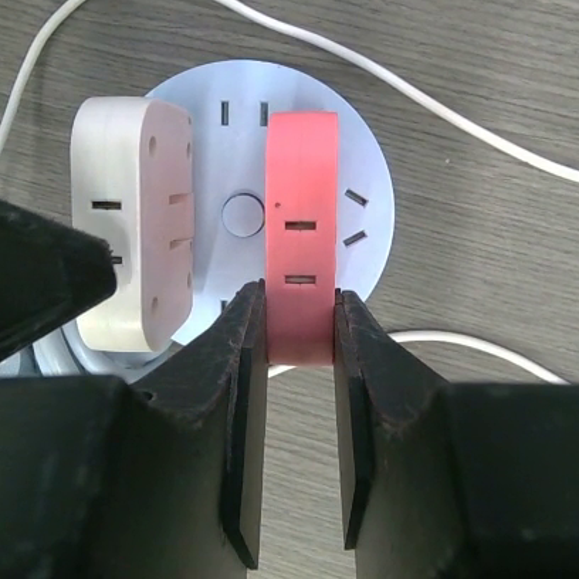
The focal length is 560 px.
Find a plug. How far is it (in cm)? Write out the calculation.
Position in the image: (131, 146)
Edge pixels: (129, 96), (136, 350)
Size in the image = √((136 − 129)² + (350 − 96)²) = 254 px
Real size ≈ 6.3 cm
Depth = focal length × real size / size in the image = 560 × 6.3 / 254 = 13.9 cm
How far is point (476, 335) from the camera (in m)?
0.21
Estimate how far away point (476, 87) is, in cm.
20.1
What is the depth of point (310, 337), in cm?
13.0
